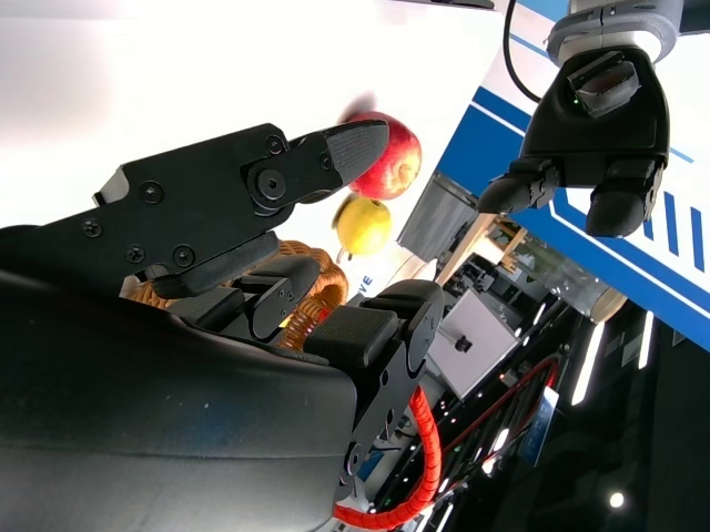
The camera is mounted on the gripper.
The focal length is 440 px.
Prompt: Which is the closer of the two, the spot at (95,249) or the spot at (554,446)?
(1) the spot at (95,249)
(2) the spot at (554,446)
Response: 1

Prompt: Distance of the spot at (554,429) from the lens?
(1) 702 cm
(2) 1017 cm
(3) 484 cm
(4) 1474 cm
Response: 3

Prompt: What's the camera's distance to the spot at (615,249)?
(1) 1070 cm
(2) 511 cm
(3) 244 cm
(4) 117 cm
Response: 4

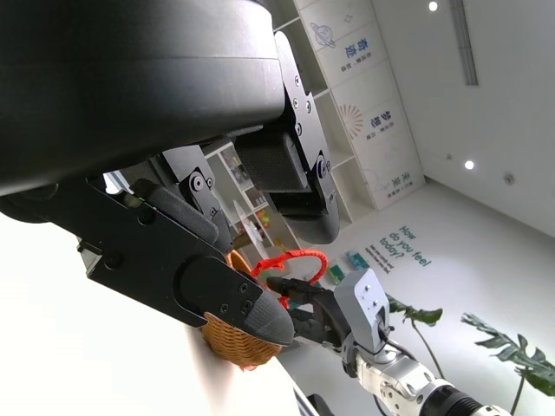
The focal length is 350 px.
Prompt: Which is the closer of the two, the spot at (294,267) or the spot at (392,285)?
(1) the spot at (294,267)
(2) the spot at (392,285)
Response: 2

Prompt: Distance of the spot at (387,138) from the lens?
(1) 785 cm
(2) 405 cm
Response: 2

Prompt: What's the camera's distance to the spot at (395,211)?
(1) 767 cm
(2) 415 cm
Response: 2

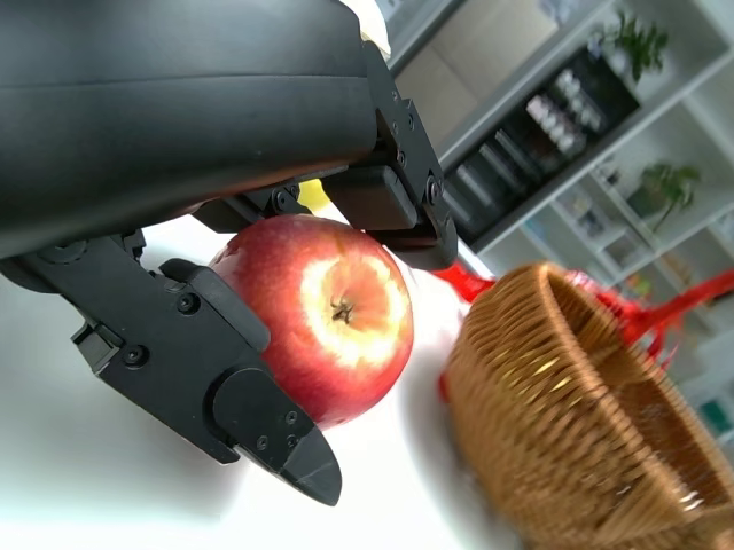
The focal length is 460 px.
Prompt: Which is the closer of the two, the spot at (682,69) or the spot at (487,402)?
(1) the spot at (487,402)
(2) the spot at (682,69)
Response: 1

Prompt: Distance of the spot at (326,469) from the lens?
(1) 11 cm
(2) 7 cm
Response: 1

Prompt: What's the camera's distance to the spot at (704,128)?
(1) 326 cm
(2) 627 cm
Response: 1

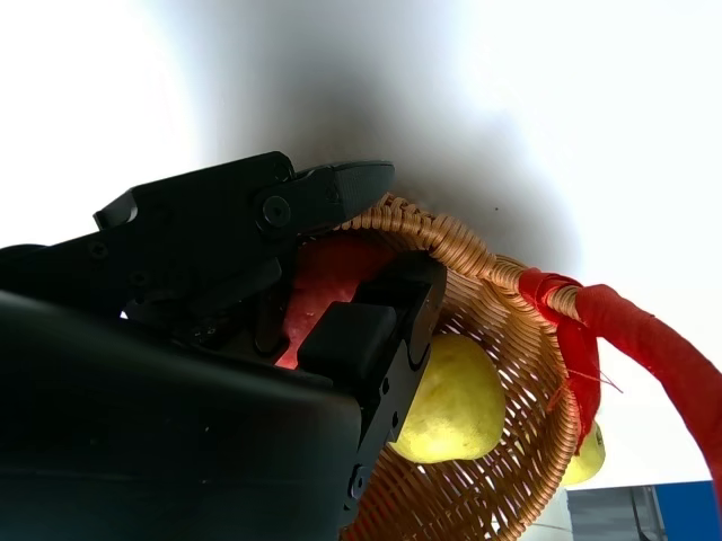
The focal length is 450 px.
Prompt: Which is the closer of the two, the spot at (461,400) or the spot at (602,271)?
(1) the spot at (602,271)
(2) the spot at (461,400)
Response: 2

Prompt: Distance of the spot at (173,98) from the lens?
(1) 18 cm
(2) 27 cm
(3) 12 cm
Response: 1

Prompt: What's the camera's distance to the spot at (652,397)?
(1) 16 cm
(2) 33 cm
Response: 2

